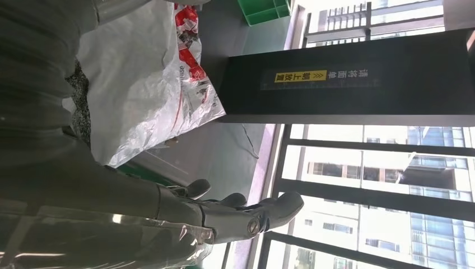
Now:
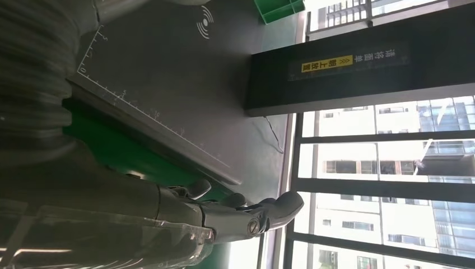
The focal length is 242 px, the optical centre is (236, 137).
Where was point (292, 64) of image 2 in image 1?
[266, 73]
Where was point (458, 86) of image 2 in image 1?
[422, 116]
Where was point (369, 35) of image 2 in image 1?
[345, 52]
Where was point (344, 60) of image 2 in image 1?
[318, 75]
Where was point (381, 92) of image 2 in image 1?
[349, 113]
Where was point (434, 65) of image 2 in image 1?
[402, 91]
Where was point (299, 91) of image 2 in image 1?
[270, 102]
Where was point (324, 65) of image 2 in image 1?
[297, 78]
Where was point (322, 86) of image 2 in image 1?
[293, 99]
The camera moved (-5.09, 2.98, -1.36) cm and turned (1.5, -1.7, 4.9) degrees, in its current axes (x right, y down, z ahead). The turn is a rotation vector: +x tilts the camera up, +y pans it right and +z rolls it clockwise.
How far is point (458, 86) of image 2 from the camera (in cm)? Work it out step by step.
In image 1: (422, 116)
Lens distortion: small
Corrected for the turn = (422, 116) rotated by (-1.5, 1.7, -4.9) degrees = (431, 106)
Disparity in x = 431 - 458 = -27 px
Pixels from centre = 431 - 236 = 195 px
Depth = (focal length * move right - pixels from centre * move ahead) / disparity = (242 * (-5.09) - 195 * (-1.36)) / (-27) = (-1231.78 - (-265.2)) / (-27) = -966.58 / (-27) = 35.8 cm
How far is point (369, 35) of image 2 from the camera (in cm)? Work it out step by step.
In image 1: (345, 52)
Lens distortion: small
Corrected for the turn = (345, 52) rotated by (-1.5, 1.7, -4.9) degrees = (345, 49)
Disparity in x = 345 - 369 = -24 px
Pixels from centre = 345 - 236 = 109 px
Depth = (focal length * move right - pixels from centre * move ahead) / disparity = (242 * (-5.09) - 109 * (-1.36)) / (-24) = (-1231.78 - (-148.24)) / (-24) = -1083.54 / (-24) = 45.1 cm
